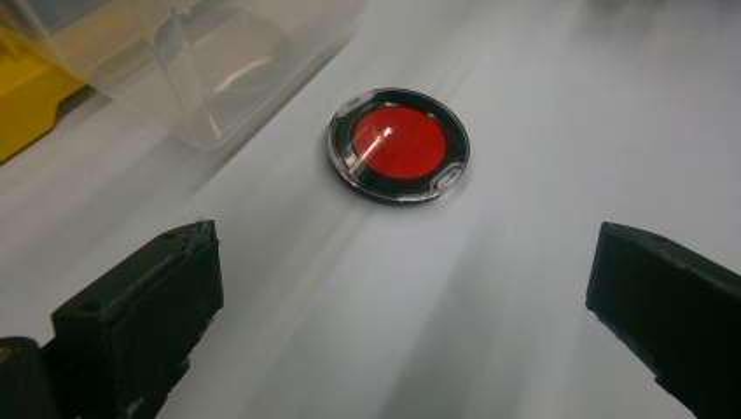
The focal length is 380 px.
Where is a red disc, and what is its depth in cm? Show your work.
Location: (397, 137)
Edge pixels: (353, 143), (444, 143)
Span in the image = 444 − 353 = 91 px
Physical span ≈ 4.1 cm
Depth = focal length × physical span / span in the image = 380 × 4.1 / 91 = 17.1 cm
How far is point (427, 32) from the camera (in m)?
0.227
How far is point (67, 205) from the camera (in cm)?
14.8
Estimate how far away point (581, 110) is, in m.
0.201
